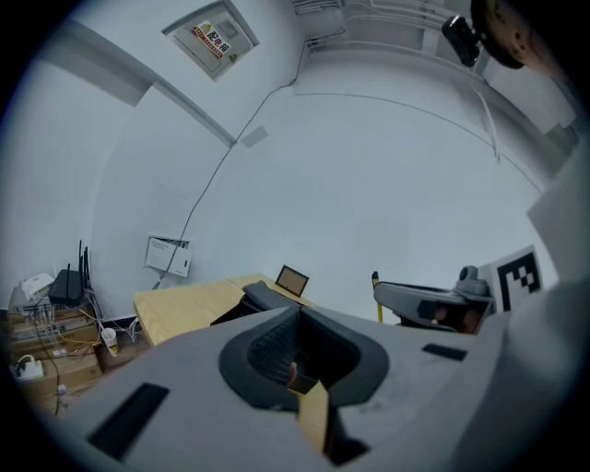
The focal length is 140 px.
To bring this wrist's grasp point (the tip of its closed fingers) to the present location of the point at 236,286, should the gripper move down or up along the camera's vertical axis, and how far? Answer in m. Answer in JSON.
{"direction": "down", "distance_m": 0.151}

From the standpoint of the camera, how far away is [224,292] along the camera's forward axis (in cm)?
44.1

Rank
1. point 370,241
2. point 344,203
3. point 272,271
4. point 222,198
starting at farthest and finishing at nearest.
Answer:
point 222,198
point 272,271
point 344,203
point 370,241

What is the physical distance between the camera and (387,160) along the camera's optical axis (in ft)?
1.986

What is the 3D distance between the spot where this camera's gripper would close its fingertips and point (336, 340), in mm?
47

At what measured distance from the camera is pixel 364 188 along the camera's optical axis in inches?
24.99

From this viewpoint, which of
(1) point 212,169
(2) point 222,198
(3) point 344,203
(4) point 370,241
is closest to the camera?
(4) point 370,241

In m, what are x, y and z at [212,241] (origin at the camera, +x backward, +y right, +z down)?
(-0.909, -0.596, 0.043)

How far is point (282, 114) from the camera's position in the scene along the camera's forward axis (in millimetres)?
870

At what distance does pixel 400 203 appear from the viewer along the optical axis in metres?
0.569

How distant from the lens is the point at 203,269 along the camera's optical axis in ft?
3.000

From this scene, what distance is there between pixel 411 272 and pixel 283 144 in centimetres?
103.6

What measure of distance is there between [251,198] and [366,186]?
0.669 metres

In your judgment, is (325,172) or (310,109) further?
(310,109)

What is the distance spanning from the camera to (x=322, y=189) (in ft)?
2.316

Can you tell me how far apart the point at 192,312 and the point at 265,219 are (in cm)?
59.0

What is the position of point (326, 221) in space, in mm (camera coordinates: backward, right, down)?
(-679, 154, -71)

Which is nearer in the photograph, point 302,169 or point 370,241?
point 370,241

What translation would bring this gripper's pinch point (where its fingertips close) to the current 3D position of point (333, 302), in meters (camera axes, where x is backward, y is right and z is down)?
(-0.512, 0.173, 0.270)

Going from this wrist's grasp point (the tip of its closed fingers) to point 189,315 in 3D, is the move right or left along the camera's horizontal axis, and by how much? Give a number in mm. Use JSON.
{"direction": "left", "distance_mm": 272}

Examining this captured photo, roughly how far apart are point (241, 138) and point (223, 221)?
60.8cm

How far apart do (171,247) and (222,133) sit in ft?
2.651

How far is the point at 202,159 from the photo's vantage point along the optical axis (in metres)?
0.725

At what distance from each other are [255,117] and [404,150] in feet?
3.309

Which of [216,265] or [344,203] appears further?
[216,265]

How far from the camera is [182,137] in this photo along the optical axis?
553mm

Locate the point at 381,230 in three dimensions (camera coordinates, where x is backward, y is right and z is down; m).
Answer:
(-0.590, 0.398, -0.028)
